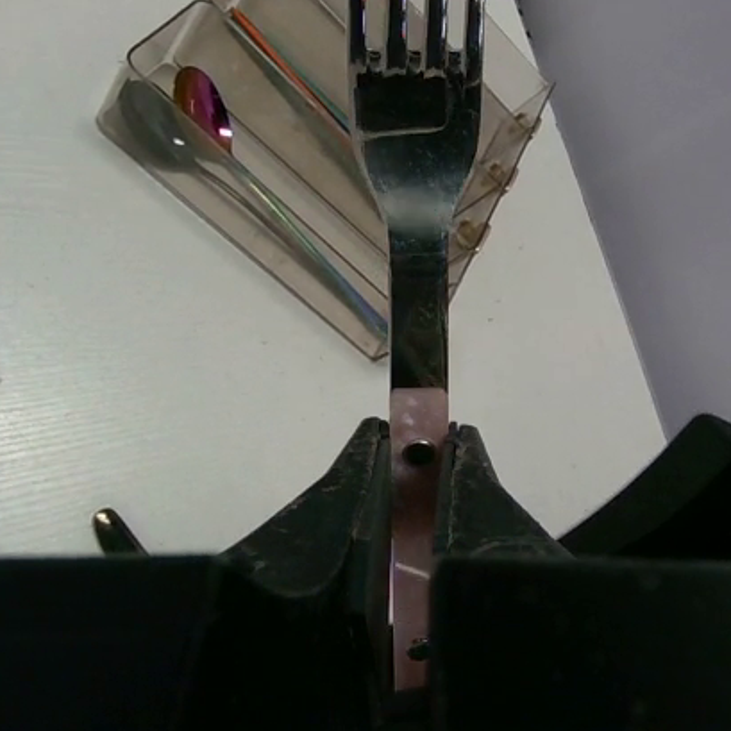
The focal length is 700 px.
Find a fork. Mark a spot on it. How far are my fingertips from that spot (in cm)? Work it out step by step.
Where the fingertips would meet: at (424, 437), depth ≈ 14.9 cm
Fork: at (417, 100), depth ≈ 12.1 cm
Forward = object depth - fingertip depth = 12.1 - 14.9 = -2.8 cm
Right of the fingertips ≈ 0.0 cm
Down from the fingertips ≈ -6.1 cm
Distance = sqrt(forward^2 + right^2 + down^2) = sqrt((-2.8)^2 + 0.0^2 + (-6.1)^2) = 6.7 cm
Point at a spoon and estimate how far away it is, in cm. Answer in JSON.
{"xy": [154, 120], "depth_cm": 40.6}
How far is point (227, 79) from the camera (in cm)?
47.1
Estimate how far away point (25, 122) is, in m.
0.376
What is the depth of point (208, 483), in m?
0.381
